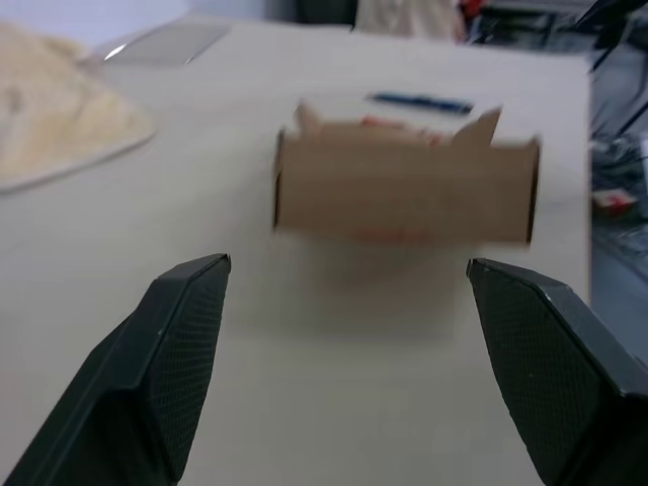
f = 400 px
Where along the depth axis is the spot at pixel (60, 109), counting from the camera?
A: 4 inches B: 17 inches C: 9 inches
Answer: B: 17 inches
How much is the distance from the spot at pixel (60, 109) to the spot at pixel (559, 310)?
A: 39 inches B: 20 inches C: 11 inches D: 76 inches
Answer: B: 20 inches
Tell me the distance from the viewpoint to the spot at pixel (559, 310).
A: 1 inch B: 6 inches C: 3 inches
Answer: C: 3 inches
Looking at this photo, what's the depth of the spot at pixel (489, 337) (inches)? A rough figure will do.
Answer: 4 inches.
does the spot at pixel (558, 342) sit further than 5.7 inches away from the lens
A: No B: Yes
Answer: A: No
